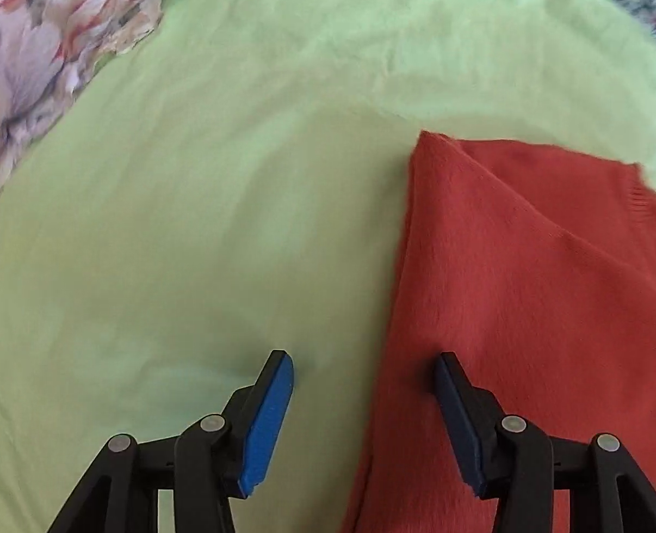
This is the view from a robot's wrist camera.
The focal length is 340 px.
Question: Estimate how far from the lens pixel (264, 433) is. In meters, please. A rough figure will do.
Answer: 0.08

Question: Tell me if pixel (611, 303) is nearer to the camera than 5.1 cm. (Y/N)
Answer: N.

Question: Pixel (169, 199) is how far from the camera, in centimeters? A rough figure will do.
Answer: 15

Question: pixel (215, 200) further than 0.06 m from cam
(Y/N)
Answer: Y.

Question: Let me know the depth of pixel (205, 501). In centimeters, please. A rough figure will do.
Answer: 5

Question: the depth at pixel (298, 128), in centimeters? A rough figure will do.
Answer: 16

